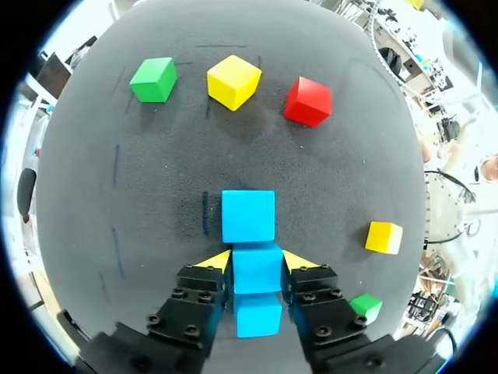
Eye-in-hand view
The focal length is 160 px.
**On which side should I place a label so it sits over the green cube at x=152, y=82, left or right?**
left

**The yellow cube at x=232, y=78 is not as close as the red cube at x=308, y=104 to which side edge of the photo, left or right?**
right

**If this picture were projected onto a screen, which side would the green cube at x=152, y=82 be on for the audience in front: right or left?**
left

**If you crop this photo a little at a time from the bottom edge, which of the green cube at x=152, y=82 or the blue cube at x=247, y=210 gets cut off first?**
the blue cube

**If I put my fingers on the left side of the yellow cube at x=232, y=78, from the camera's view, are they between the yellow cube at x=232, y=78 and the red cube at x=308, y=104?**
no

